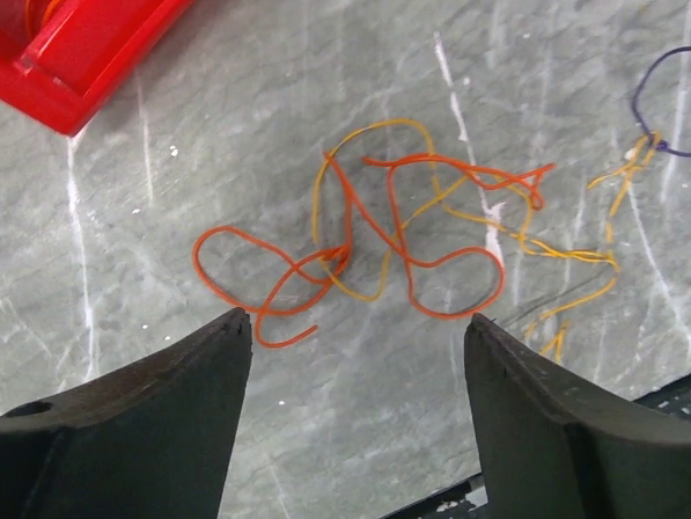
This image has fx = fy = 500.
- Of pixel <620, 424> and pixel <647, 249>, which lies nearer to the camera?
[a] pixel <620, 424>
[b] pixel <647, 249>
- [a]
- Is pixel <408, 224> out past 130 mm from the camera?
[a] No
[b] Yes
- [b]
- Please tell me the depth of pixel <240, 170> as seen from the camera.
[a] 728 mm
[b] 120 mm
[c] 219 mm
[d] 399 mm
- [c]
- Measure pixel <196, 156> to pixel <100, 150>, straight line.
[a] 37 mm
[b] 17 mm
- [a]
